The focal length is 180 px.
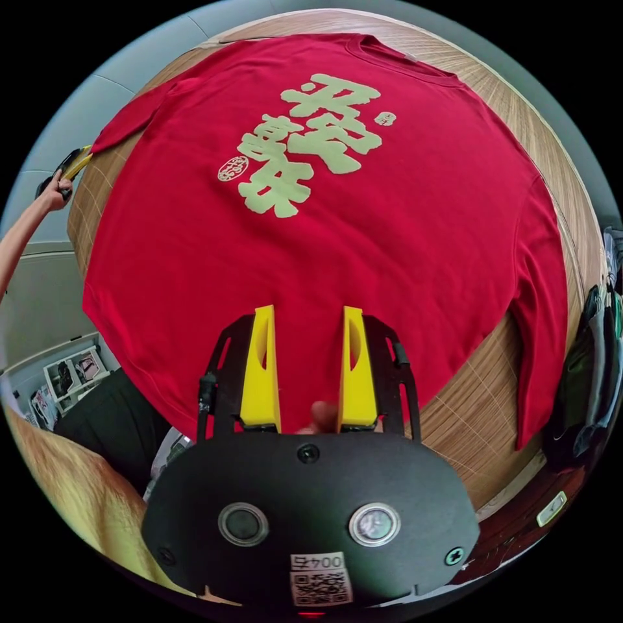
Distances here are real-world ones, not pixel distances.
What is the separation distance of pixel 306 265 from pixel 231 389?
0.373ft

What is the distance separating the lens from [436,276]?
0.141 m

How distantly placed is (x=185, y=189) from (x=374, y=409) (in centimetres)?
26.2

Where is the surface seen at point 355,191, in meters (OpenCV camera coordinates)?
(0.040, -0.107, 0.133)

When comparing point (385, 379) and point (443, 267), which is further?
point (443, 267)

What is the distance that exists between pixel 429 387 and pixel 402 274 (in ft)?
0.388

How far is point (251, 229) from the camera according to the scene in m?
0.149

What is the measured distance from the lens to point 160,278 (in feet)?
0.552

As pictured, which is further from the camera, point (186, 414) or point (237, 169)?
point (186, 414)

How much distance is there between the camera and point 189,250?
0.523 feet

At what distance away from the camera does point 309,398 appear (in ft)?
0.571

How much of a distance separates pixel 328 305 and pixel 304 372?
0.069 m

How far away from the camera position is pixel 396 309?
150 millimetres

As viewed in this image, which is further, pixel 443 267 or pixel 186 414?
pixel 186 414

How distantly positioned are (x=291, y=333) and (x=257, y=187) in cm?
14.0

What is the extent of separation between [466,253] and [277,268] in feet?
0.602

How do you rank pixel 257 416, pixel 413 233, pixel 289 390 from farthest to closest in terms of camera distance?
pixel 289 390 → pixel 413 233 → pixel 257 416

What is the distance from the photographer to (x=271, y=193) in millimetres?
141

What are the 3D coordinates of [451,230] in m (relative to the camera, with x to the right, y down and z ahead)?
(0.136, -0.081, 0.131)

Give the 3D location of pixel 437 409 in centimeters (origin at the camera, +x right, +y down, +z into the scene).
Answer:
(16.0, 11.7, 17.6)

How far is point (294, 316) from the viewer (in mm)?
160

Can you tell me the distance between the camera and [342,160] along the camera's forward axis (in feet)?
0.420

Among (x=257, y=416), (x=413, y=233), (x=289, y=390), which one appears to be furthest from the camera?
(x=289, y=390)
